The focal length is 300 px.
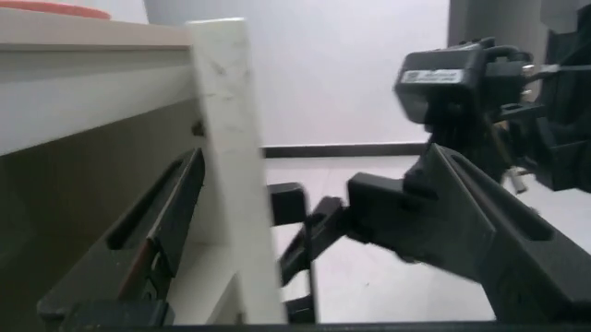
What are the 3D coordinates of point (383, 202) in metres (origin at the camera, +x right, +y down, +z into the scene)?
(0.057, 0.020, 0.191)

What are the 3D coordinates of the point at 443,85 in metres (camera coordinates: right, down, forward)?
(0.097, -0.055, 0.194)

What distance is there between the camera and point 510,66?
0.19 m

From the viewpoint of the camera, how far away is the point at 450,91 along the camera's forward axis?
0.19 meters

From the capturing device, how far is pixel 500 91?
190 millimetres

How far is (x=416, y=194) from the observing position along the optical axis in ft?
0.58

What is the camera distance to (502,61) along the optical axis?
0.19 metres

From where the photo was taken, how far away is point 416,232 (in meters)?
0.19

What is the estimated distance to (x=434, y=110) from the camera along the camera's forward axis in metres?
0.21

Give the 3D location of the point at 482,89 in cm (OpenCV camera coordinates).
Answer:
(11.9, -5.1, 18.9)

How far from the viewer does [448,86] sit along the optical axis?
0.19 m

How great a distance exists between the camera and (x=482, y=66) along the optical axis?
190mm
